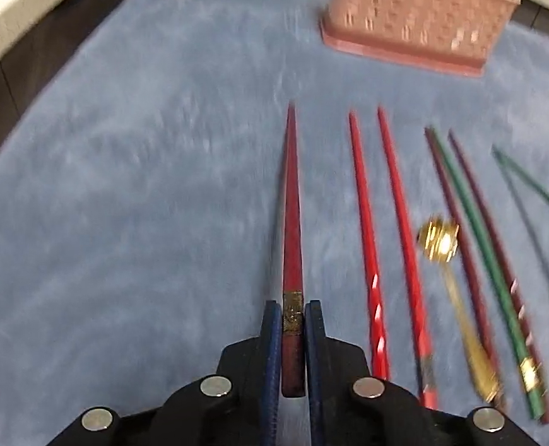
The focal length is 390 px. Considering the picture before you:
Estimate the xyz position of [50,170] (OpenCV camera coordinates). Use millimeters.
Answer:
(-159, -36, 240)

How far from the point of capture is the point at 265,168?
258 millimetres

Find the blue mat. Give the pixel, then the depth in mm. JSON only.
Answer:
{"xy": [103, 192], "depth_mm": 235}

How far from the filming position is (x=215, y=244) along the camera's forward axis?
0.733 feet

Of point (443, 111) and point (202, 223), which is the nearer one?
point (202, 223)

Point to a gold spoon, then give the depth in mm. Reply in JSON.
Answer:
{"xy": [456, 293], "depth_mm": 221}

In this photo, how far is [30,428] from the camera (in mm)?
154

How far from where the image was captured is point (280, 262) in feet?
0.730

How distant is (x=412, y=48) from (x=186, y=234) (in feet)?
0.932

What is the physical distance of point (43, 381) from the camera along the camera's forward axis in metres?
0.168

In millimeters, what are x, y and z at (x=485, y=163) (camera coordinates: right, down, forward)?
(176, -49, 287)

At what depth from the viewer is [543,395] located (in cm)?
18.1

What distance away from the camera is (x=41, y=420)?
0.515 feet

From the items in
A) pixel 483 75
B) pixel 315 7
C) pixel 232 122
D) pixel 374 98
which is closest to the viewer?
pixel 232 122

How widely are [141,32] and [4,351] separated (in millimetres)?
310

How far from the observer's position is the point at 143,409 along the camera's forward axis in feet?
0.558

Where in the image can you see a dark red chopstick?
(292, 205)

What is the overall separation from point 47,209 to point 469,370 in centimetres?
27.9

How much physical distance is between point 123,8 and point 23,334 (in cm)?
35.4

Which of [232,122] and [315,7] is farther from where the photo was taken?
[315,7]
